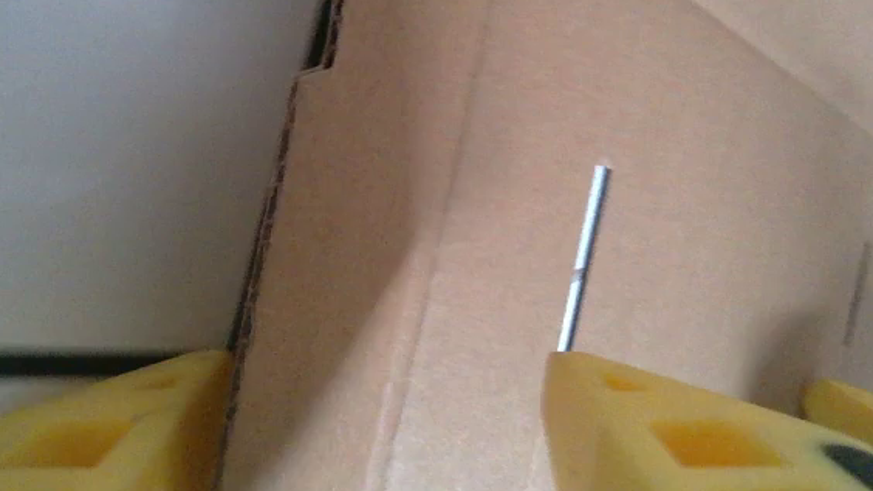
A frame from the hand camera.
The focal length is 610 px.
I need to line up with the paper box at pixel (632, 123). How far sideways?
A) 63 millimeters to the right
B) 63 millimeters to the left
A

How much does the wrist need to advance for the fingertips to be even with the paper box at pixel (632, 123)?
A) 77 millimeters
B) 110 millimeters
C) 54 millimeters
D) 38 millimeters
A

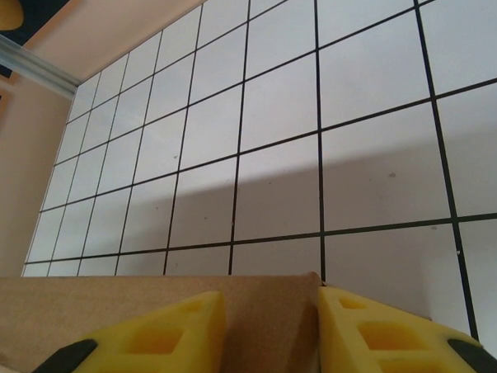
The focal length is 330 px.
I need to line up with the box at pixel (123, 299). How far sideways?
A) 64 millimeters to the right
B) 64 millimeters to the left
B

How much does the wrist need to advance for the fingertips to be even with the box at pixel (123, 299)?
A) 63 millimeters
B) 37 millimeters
B

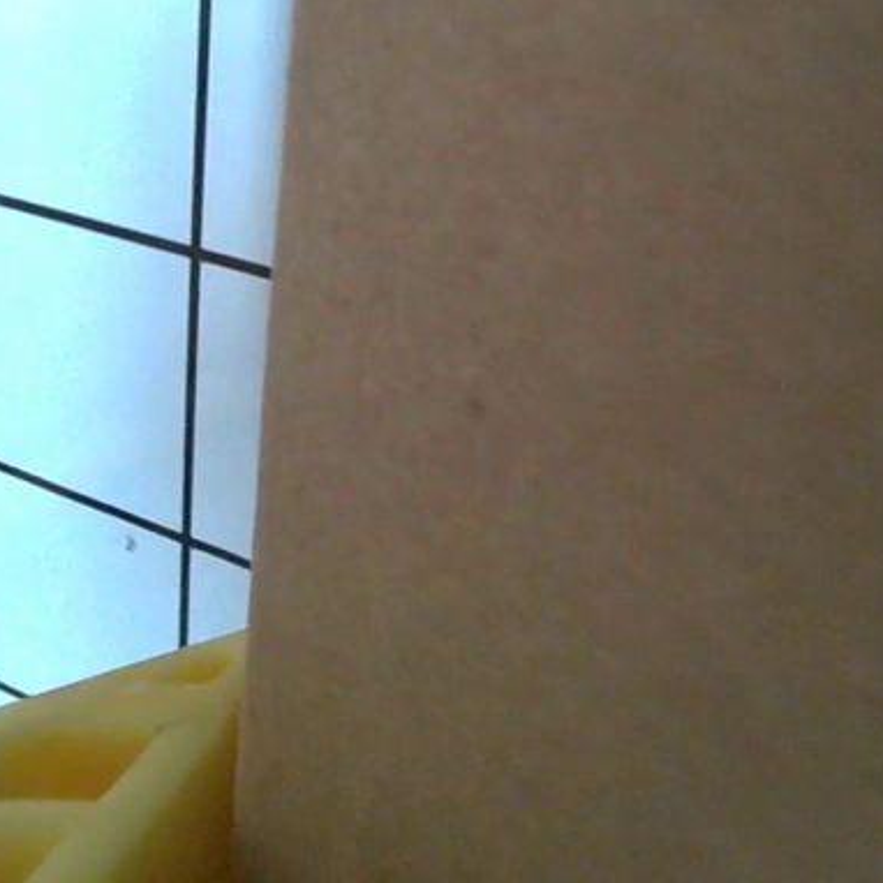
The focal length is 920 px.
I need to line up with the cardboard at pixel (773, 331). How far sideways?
13 millimeters to the right

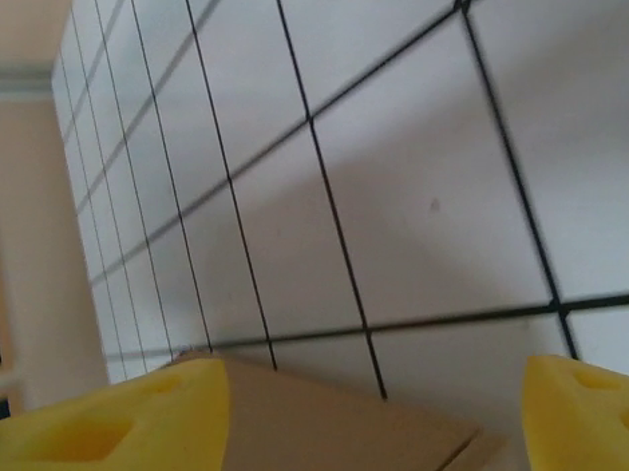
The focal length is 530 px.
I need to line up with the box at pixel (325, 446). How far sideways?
17 millimeters to the left

